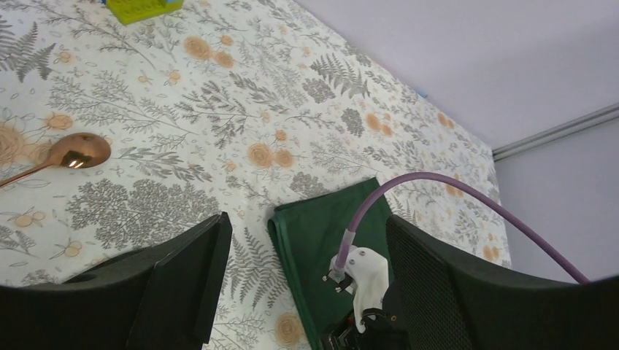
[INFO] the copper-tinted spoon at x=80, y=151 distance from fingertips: 0.299 m
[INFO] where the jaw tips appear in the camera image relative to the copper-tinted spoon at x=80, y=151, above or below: below
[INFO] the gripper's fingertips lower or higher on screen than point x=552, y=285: higher
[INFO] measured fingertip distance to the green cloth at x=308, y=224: 0.313 m
